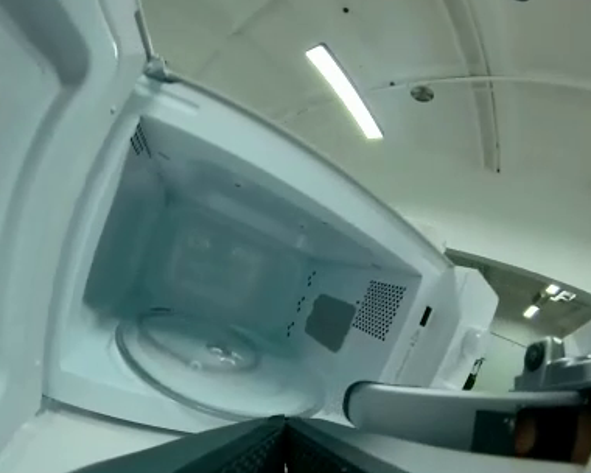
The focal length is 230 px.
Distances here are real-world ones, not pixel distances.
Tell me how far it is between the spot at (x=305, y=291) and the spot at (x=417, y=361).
Straight line: 9.2in.
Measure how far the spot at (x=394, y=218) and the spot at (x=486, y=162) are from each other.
About 135.2in apart.
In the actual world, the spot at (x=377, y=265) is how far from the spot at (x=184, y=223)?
The distance is about 12.0in.
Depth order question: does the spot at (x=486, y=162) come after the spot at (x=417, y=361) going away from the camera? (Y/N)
Y
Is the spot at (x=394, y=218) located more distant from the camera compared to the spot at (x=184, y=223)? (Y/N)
N
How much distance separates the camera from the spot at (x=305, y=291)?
About 16.4in.
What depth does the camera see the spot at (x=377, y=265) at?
Estimated at 10.7in.
